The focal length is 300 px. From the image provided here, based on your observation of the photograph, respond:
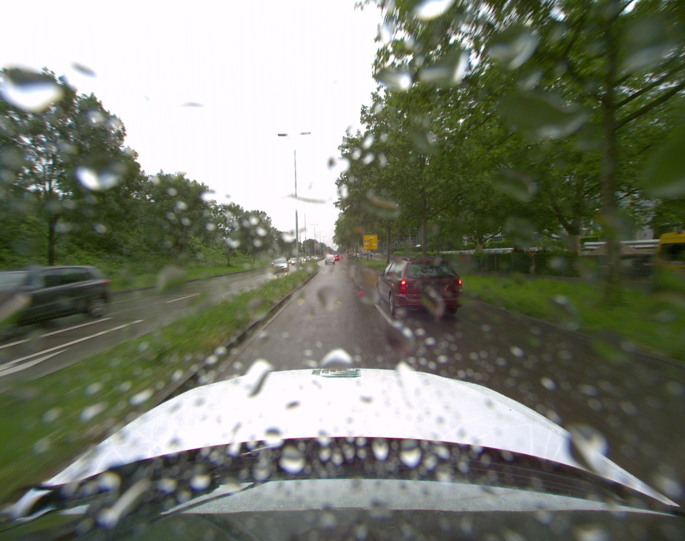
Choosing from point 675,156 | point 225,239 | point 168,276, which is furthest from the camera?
point 225,239

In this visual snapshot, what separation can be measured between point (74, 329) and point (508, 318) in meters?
10.4

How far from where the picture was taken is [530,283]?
41.0 feet

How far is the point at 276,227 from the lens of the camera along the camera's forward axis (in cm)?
7695

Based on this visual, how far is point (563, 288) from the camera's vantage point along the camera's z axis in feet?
36.2

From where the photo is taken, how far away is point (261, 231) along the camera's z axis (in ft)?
194

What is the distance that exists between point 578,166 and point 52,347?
51.1 feet

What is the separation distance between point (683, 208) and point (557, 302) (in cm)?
1329

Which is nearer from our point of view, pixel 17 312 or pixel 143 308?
pixel 17 312

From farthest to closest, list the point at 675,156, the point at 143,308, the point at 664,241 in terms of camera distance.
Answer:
the point at 675,156 > the point at 664,241 > the point at 143,308

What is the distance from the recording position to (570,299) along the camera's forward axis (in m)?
8.10

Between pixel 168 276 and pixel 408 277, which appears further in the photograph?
pixel 168 276

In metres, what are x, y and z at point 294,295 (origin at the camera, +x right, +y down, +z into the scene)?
(-1.88, 0.97, 11.57)

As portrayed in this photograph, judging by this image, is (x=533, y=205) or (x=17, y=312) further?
(x=533, y=205)

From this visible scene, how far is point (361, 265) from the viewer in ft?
181

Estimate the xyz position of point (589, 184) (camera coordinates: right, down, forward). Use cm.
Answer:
(1370, -473, 1688)

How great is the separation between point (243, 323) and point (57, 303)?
537cm

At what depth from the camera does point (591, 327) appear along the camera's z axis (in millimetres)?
5562

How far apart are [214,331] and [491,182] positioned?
1833 centimetres

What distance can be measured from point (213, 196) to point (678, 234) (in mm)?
35502

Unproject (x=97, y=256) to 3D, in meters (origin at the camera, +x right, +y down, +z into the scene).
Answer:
(-23.97, -1.35, 28.26)

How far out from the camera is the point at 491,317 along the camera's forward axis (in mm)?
7059

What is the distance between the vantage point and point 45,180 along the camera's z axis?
14209 millimetres
